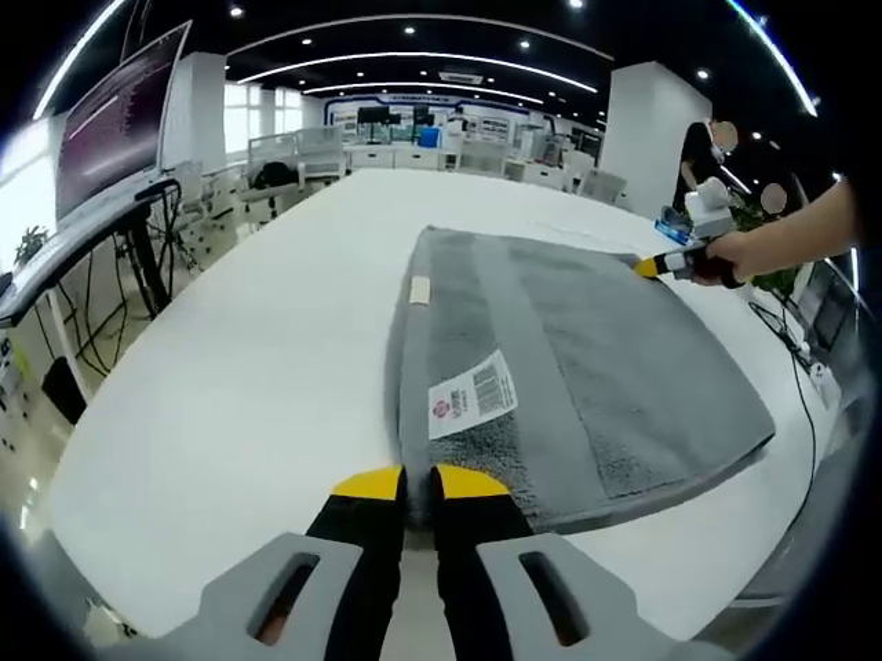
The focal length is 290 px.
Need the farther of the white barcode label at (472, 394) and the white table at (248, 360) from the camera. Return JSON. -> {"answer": "white table"}
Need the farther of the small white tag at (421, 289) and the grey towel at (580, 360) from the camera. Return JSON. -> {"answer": "small white tag"}
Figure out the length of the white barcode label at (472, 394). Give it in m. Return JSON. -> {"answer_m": 0.044}
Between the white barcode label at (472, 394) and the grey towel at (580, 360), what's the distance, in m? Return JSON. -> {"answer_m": 0.091}
